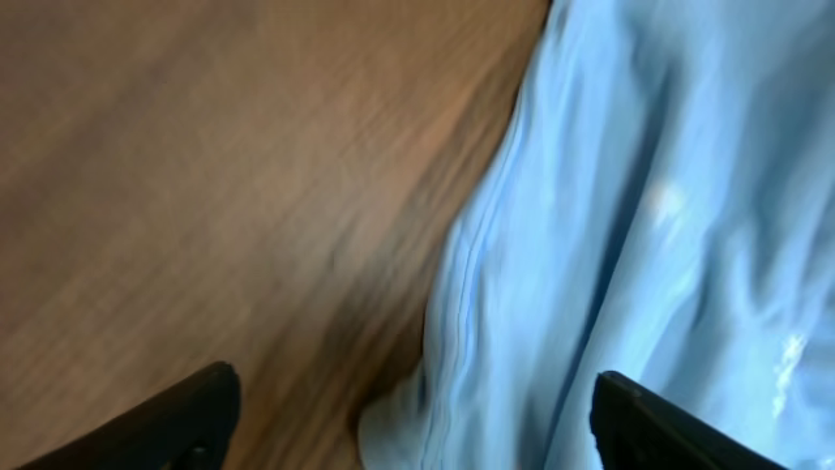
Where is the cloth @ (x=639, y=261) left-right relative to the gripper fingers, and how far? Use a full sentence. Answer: The left-right offset of the cloth @ (x=639, y=261) with respect to the end effector is 83 mm to the right.
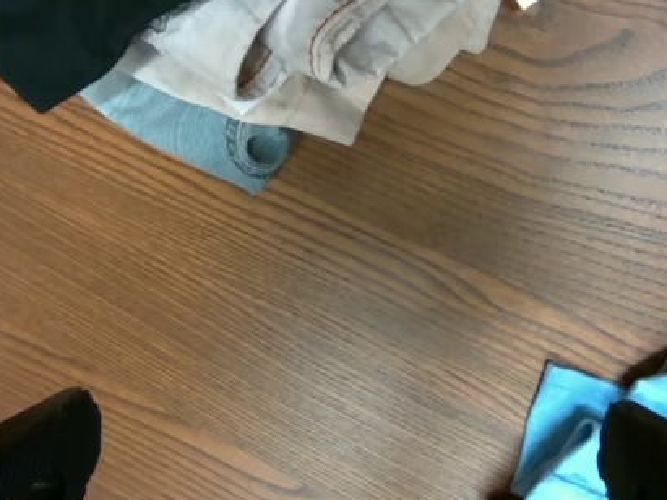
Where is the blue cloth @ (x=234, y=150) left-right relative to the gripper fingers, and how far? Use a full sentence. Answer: The left-right offset of the blue cloth @ (x=234, y=150) with respect to the end effector is 49 mm to the left.
